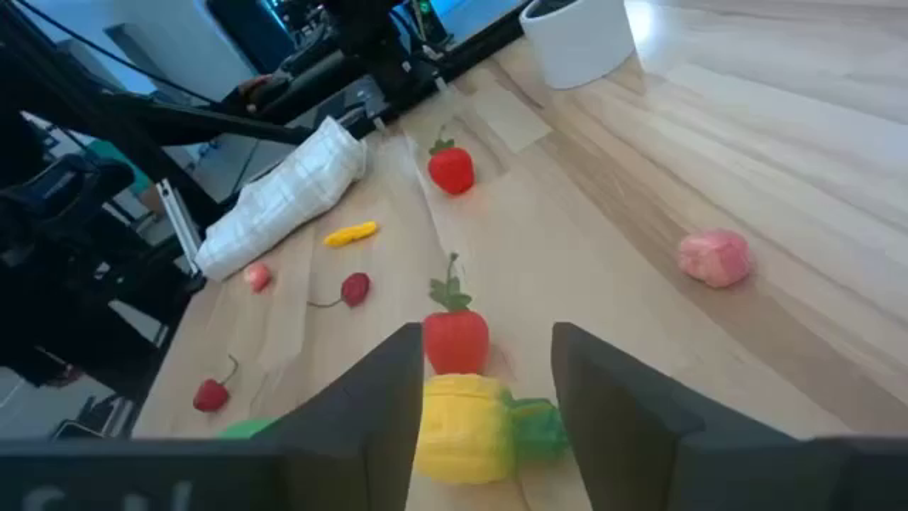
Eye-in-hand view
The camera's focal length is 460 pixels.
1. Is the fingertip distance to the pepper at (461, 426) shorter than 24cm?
Yep
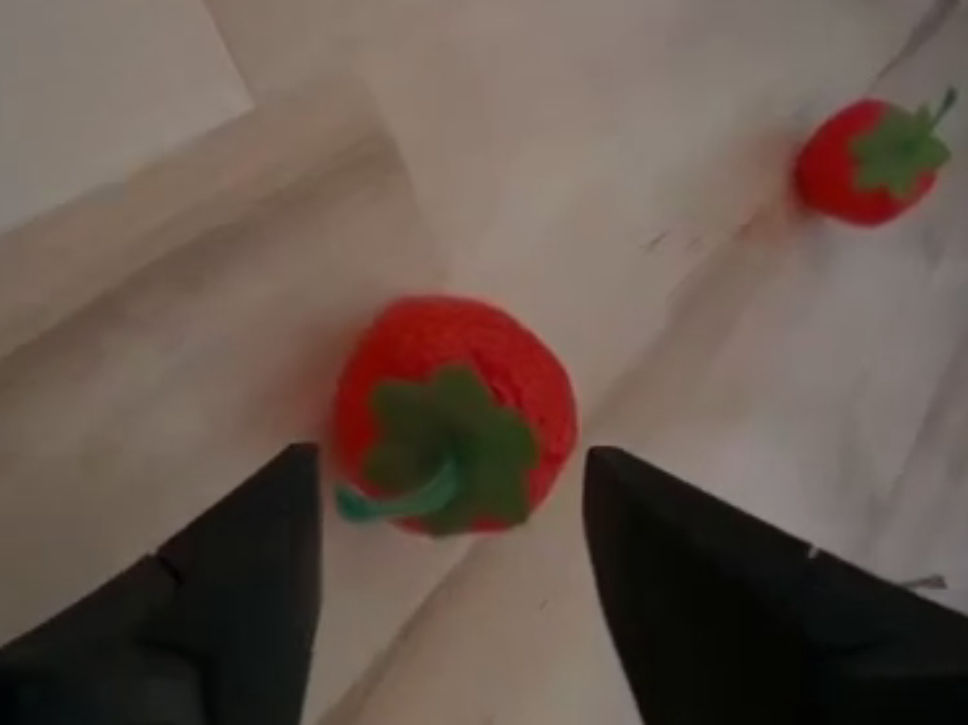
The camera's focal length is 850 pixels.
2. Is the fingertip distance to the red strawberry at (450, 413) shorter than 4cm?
Yep
